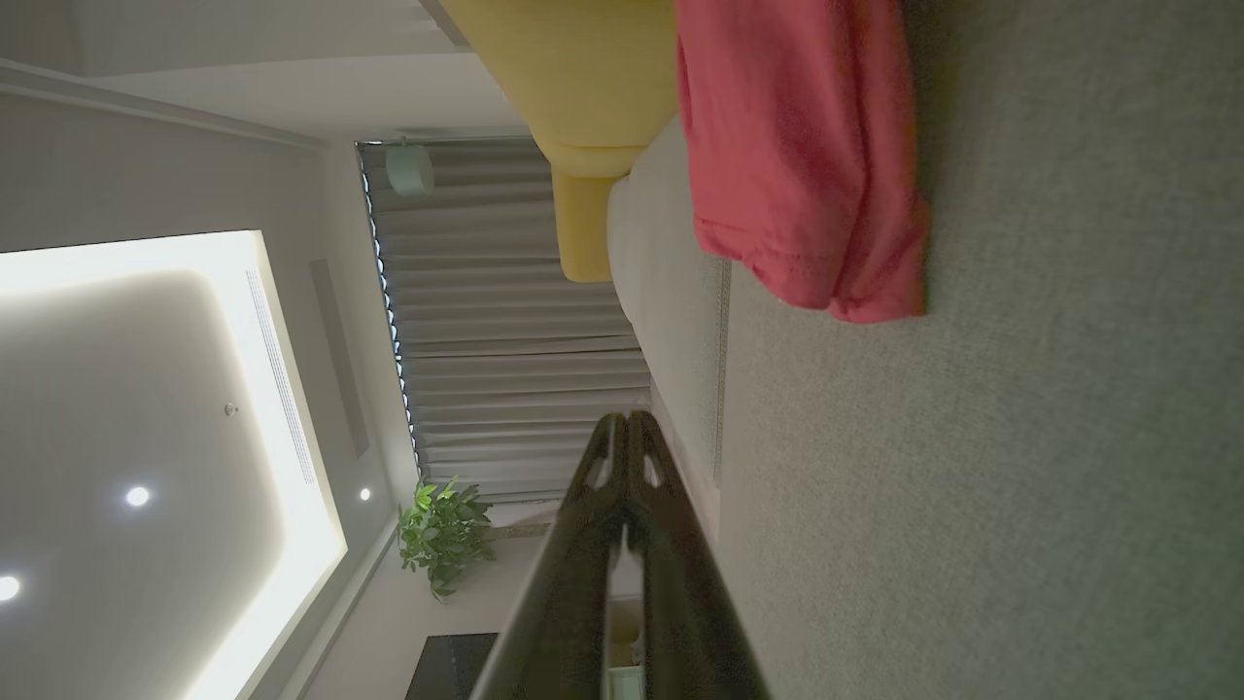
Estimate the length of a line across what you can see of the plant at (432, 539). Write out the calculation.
Actual span ≈ 56.9 cm
Opposite edges: (402, 541), (482, 536)
Span in the image = √((482 − 402)² + (541 − 536)²) = 80 px
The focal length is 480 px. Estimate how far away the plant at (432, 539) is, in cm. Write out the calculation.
Depth = focal length × actual span / span in the image = 480 × 56.9 / 80 = 341.4 cm
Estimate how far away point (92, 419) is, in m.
1.886
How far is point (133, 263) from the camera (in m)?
2.058
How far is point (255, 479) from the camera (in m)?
2.826
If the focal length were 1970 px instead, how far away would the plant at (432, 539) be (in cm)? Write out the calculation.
Depth = focal length × actual span / span in the image = 1970 × 56.9 / 80 = 1401.2 cm
